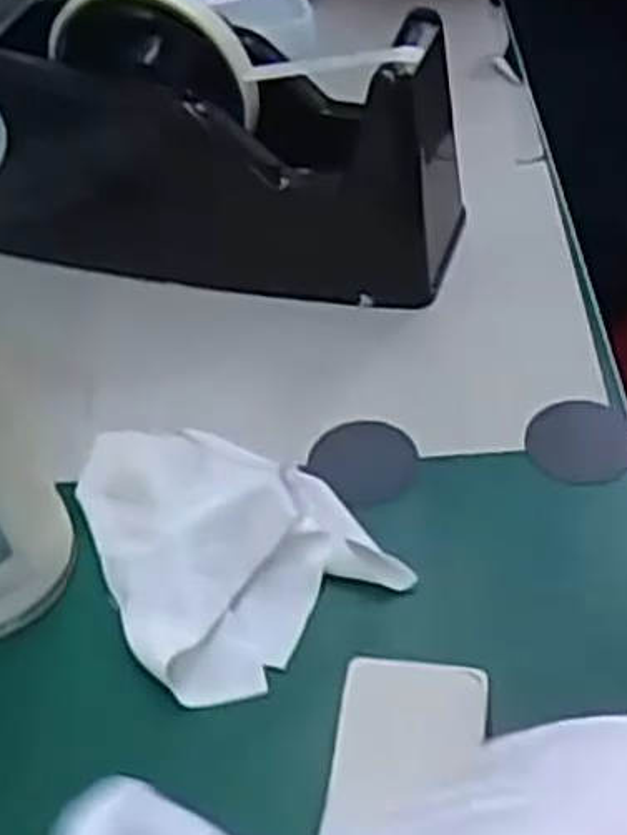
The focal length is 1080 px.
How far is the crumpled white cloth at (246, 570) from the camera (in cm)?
35.2
